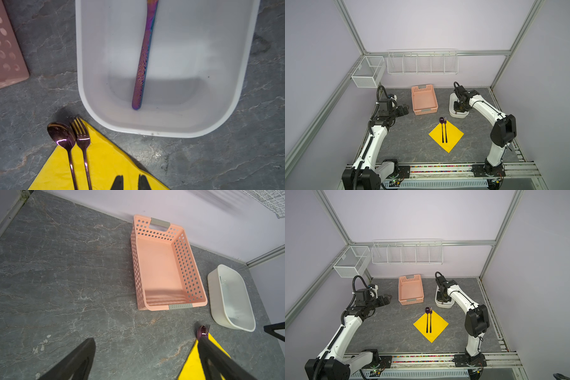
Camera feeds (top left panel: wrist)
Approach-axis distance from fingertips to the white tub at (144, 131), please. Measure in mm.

65

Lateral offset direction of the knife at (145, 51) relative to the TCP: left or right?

right

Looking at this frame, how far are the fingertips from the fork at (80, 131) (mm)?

153

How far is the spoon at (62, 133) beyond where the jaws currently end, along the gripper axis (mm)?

113

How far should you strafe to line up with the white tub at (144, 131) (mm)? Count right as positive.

18

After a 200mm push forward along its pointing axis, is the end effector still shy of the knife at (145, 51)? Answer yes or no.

No.

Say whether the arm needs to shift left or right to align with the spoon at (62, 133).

left

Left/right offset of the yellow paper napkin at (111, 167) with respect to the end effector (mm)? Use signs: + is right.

-28

